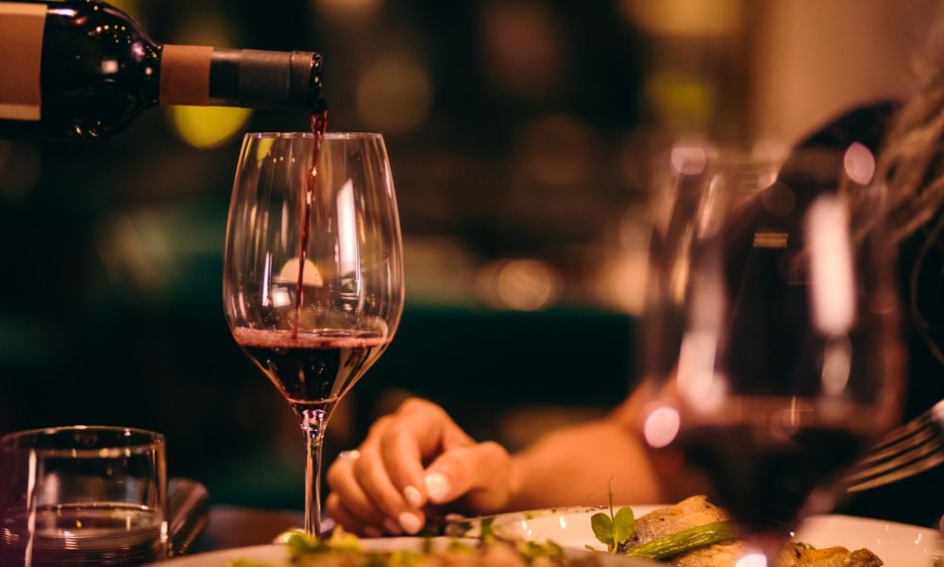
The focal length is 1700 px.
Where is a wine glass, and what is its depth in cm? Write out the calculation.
Position in the image: (313, 271)
Edge pixels: (313, 135), (313, 532)
Apparent span = 532 - 135 = 397 px
Physical span: about 20.3 cm
Depth = focal length * physical span / apparent span = 1700 * 20.3 / 397 = 86.9 cm
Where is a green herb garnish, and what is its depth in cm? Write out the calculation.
Position in the image: (614, 525)
Edge pixels: (610, 551), (611, 485)
Apparent span = sqrt((611 - 610)^2 + (551 - 485)^2) = 66 px
Physical span: about 3.3 cm
Depth = focal length * physical span / apparent span = 1700 * 3.3 / 66 = 85.0 cm
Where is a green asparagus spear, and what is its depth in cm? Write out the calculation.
Position in the image: (683, 541)
Edge pixels: (626, 554), (733, 527)
Apparent span = sqrt((733 - 626)^2 + (554 - 527)^2) = 110 px
Physical span: about 5.4 cm
Depth = focal length * physical span / apparent span = 1700 * 5.4 / 110 = 83.5 cm
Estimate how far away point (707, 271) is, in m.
0.644
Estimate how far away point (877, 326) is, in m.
0.647
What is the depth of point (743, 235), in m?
0.639
